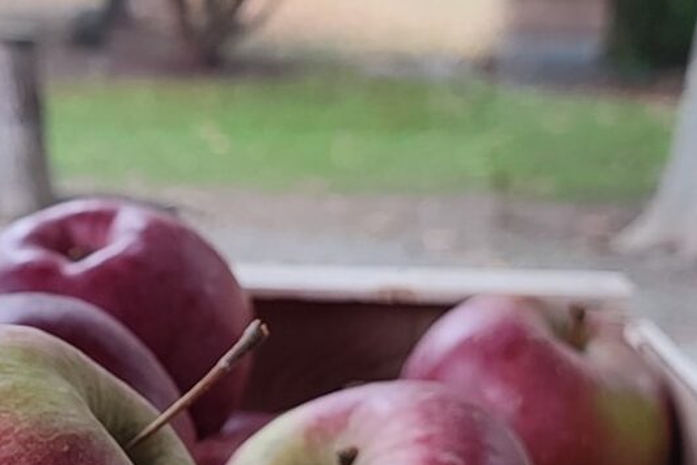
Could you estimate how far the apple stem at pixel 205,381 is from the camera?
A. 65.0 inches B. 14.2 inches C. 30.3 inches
B
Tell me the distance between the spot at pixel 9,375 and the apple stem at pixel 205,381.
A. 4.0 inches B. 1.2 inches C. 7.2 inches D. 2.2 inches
B
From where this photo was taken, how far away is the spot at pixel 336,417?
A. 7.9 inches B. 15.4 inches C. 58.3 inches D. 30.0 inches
B
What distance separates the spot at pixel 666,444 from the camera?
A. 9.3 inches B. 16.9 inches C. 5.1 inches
B
